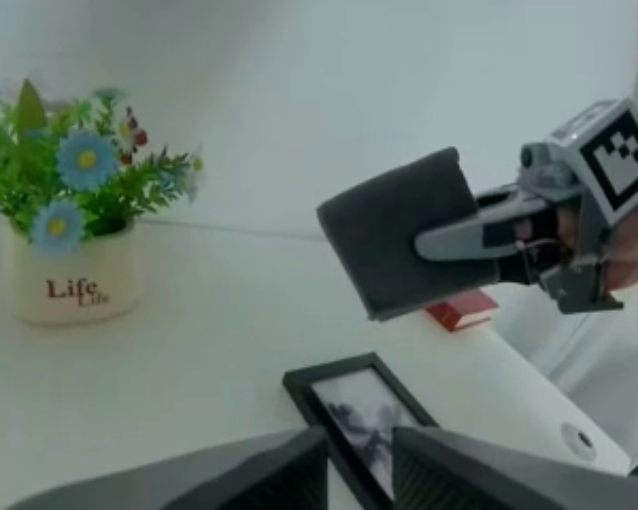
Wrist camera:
- How big is the depth gap between the spot at (424, 83) and the spot at (152, 290)?
- 0.208 meters, approximately.
- Next: depth of the spot at (602, 417) minus depth of the spot at (366, 28).
- My estimate is 0.765 meters.
- Which is more close to camera, the spot at (568, 372) or the spot at (543, 270)?
- The spot at (543, 270) is closest.
- Measure the straight-line distance from the spot at (152, 290) to the spot at (568, 372).
- It's about 1.770 meters.
- What's the length of the vector from the spot at (424, 83) to the spot at (192, 217)?
- About 0.457 meters, straight-line.
- Can you tell how far the spot at (192, 217) is from the camera?
- Estimated at 0.469 meters.
- dist the spot at (366, 28) to the spot at (602, 417)?
- They're about 2.024 meters apart.
